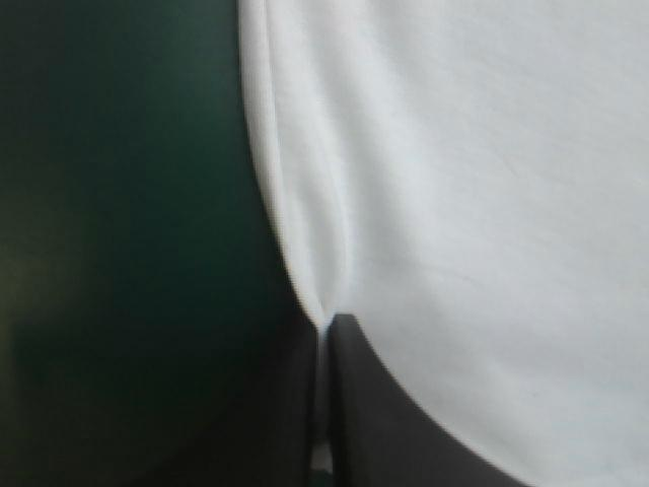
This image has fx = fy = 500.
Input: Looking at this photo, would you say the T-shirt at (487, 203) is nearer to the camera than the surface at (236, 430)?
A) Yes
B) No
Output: B) No
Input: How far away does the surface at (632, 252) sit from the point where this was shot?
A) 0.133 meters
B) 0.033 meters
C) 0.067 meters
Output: A) 0.133 meters
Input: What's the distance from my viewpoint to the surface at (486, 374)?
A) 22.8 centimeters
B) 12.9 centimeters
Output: B) 12.9 centimeters
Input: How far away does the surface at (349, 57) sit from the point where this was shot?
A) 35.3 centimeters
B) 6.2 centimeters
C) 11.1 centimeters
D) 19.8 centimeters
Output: C) 11.1 centimeters
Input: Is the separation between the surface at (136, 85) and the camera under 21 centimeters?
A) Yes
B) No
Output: A) Yes
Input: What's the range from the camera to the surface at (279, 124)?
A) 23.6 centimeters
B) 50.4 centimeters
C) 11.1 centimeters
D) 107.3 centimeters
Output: C) 11.1 centimeters
